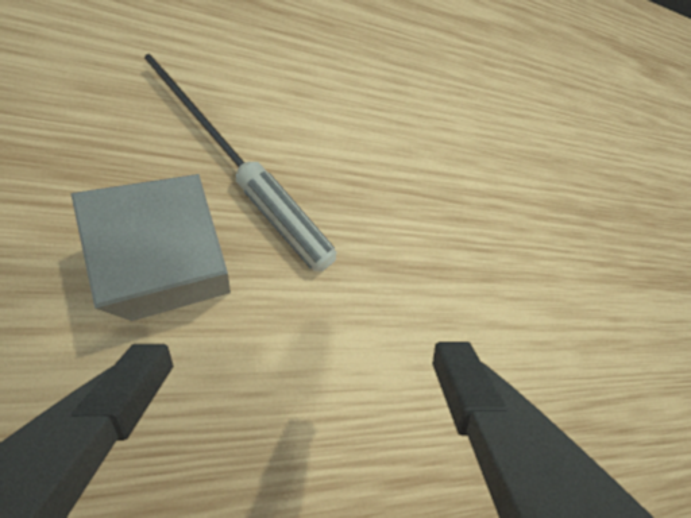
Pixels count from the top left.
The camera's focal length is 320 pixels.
Question: Depth estimate for the screwdriver near (265, 192), please. Use centimetres. Round it.
Answer: about 16 centimetres

Question: Say how far the screwdriver near (265, 192) is from the cube near (150, 247). Use centimetres. Round it.
Answer: about 6 centimetres

Question: Give me the depth of the cube near (150, 247). Use centimetres. Round it.
Answer: about 11 centimetres

Question: What distance is the spot at (153, 194) from the camera at (centimetres)? Round it.
Answer: about 12 centimetres

Question: Which object has the greater depth, the spot at (88, 124) or the spot at (118, 363)?
Answer: the spot at (88, 124)

Question: Determine whether the spot at (667, 414) or the spot at (464, 11) is closer to the camera.
Answer: the spot at (667, 414)

